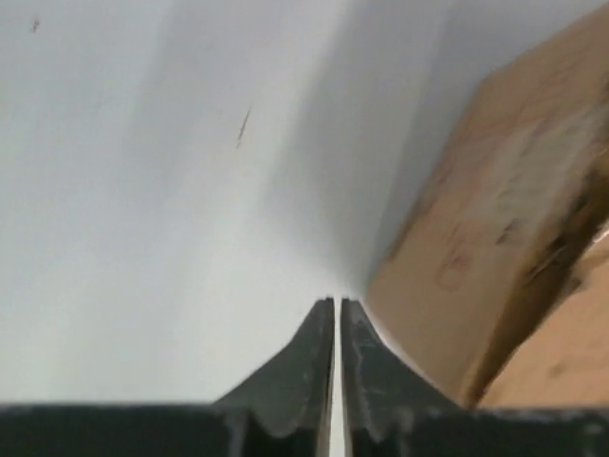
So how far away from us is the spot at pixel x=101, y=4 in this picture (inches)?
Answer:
It's roughly 12.5in from the lens.
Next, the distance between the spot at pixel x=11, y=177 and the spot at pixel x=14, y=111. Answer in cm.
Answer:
Looks like 3.9cm.
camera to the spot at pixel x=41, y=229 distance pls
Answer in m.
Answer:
Close to 0.319m.
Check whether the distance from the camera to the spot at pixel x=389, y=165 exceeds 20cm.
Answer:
Yes
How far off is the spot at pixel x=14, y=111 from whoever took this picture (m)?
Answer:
Maybe 0.316m.
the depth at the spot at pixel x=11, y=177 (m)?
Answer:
Maybe 0.317m.
